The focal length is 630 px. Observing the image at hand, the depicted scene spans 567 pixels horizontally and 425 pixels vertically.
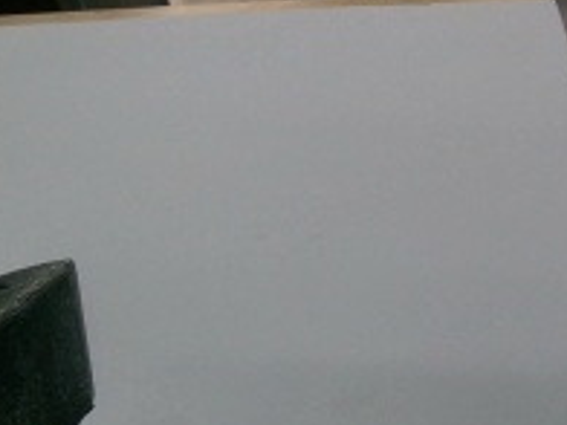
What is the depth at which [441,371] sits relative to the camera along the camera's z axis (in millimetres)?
156

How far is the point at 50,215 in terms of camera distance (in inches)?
10.07

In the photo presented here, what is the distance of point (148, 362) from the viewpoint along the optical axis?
7.06 inches

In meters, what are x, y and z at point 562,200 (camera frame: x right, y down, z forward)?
(0.093, -0.004, 0.202)

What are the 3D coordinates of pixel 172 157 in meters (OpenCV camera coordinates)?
(-0.046, -0.023, 0.276)

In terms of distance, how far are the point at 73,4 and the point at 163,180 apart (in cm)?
160.1

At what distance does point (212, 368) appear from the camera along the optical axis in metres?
0.173

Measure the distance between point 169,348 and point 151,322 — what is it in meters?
0.014

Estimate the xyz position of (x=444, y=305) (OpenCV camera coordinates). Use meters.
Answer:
(0.046, 0.026, 0.175)

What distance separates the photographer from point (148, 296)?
20.4cm

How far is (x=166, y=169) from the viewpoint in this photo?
0.269m

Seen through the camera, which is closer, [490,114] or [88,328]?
[88,328]

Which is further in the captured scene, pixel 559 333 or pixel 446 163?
pixel 446 163

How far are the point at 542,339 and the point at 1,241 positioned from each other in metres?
0.195

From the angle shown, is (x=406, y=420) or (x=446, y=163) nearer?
(x=406, y=420)

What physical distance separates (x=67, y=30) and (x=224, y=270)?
298mm

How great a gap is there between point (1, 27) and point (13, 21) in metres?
0.038

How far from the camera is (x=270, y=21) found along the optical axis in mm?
393

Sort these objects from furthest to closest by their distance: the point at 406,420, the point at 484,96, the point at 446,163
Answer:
the point at 484,96
the point at 446,163
the point at 406,420

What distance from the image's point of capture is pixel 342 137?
0.862 feet

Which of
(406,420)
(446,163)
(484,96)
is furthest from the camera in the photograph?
(484,96)

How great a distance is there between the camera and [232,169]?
0.257m
